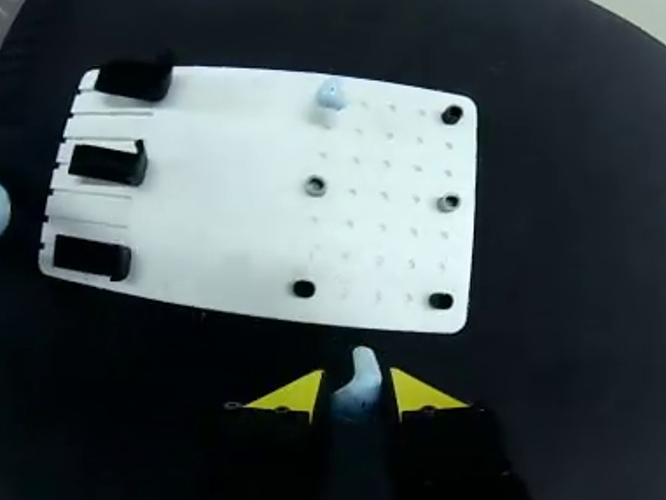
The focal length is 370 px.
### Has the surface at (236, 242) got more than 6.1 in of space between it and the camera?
Yes.

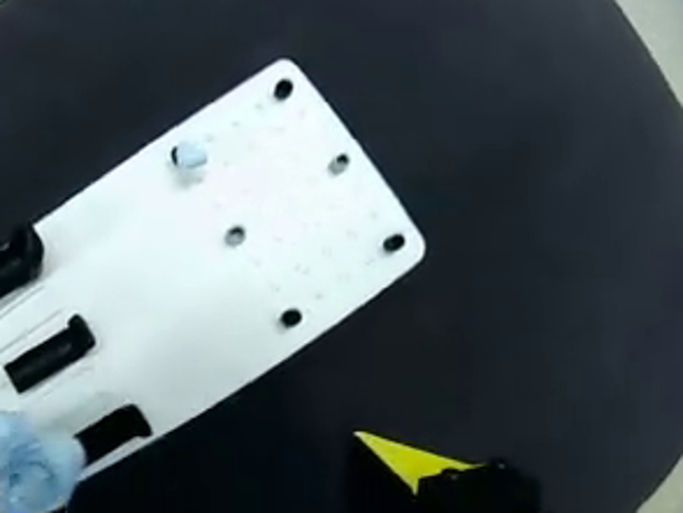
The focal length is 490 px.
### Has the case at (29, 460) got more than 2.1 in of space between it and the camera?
Yes.

